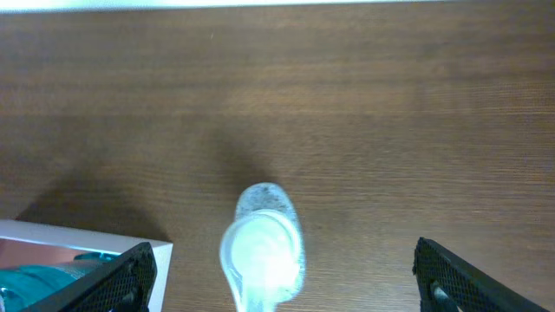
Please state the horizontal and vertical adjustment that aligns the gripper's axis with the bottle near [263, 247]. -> Left by 0.5 cm, then down by 2.1 cm
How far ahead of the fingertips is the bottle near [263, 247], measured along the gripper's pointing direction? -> 2.7 cm
